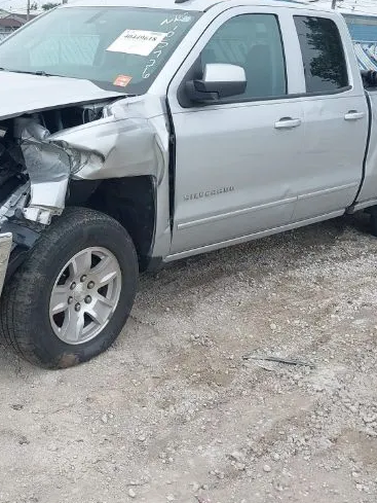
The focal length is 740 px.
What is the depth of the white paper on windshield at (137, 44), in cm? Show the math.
Edges: (106, 50), (167, 34)
Actual size ~ 37.9 cm
Size in pixels = sqrt((167 - 106)**2 + (50 - 34)**2) = 63 px
Depth = focal length * actual size / size in pixels = 740 * 37.9 / 63 = 445.2 cm
